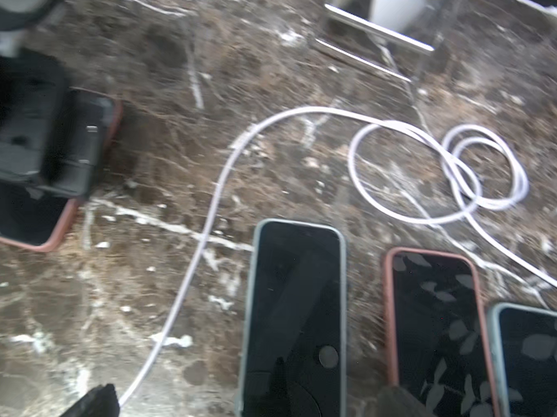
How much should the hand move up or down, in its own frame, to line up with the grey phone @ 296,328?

Move 5.8 centimetres down.

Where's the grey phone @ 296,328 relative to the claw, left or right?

Hmm, right.

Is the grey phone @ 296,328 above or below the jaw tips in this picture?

The grey phone @ 296,328 appears above the jaw tips in the picture.

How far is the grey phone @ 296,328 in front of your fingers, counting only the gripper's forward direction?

9.3 centimetres in the pointing direction.

